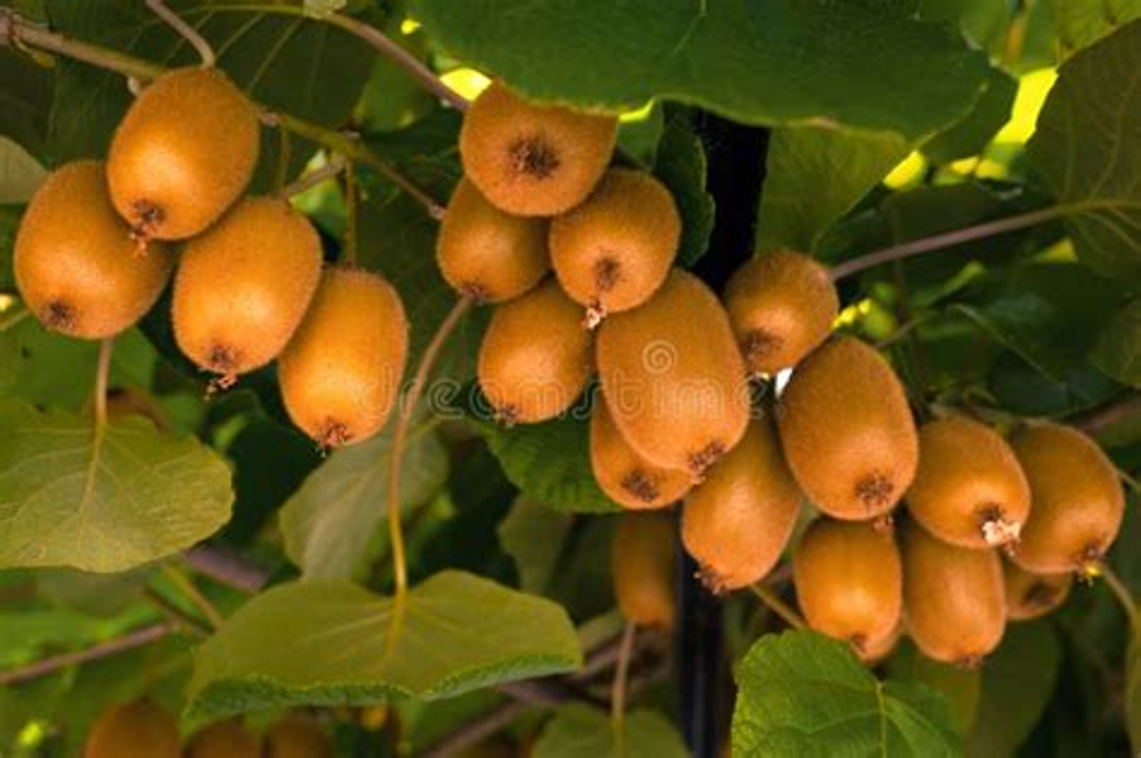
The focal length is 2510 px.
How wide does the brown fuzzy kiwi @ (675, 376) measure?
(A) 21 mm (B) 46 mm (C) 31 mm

B

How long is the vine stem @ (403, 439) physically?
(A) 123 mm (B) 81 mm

A

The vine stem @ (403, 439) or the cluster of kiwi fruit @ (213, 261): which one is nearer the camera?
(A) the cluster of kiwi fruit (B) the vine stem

A

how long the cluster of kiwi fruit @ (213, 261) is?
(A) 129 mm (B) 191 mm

A

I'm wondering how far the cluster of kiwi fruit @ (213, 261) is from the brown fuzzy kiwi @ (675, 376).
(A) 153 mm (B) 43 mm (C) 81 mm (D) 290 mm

A

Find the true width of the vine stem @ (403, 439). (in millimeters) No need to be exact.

4 mm

